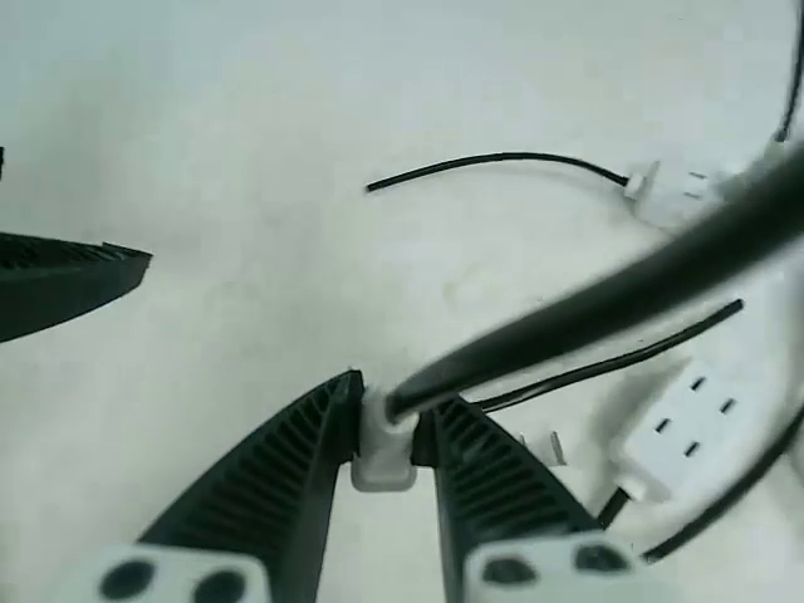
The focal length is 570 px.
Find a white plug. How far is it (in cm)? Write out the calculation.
Location: (380, 462)
Edge pixels: (359, 439), (413, 443)
Apparent size = √((413 - 359)² + (443 - 439)²) = 54 px
Real size ≈ 1.2 cm
Distance = focal length · real size / apparent size = 570 · 1.2 / 54 = 12.7 cm
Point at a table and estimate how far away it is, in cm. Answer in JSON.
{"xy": [251, 99], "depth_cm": 32.4}
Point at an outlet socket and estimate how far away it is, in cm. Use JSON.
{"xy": [685, 434], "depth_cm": 22.6}
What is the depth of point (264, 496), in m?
0.091
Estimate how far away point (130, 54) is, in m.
0.349
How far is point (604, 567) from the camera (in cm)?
7.6
